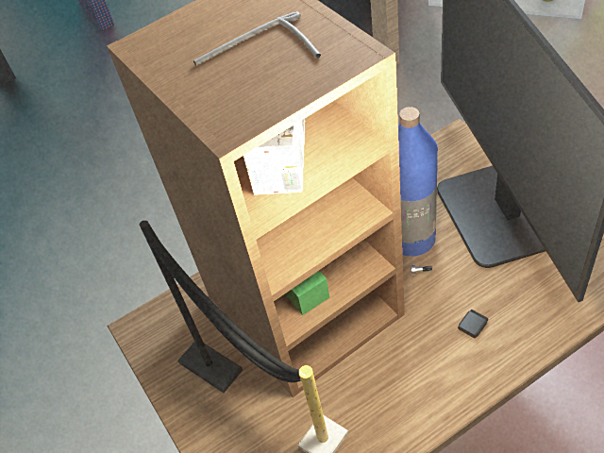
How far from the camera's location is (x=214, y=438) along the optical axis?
1174 mm

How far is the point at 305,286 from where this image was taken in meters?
1.09

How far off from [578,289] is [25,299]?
1.71m

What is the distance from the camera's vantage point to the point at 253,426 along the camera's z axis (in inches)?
46.40

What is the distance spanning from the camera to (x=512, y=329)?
122.7cm

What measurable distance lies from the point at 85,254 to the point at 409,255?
133.8 cm

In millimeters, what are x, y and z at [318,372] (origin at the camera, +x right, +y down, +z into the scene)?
(27, 239, 1207)

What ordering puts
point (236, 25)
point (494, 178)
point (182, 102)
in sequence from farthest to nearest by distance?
point (494, 178)
point (236, 25)
point (182, 102)

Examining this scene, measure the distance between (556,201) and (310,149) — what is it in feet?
1.31

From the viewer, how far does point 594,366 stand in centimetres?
189.5

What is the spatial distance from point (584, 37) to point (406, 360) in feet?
6.36

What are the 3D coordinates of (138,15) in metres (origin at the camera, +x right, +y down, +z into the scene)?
(-0.697, -0.898, 3.143)

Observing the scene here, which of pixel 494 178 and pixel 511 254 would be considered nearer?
pixel 511 254

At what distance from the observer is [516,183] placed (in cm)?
123.2

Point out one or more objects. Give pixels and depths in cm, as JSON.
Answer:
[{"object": "plug", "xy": [473, 324], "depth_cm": 122.8}, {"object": "bottle", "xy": [417, 184], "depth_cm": 119.4}]

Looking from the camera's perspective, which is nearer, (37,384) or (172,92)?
(172,92)

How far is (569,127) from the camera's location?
989mm

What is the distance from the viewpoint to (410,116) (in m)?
1.13
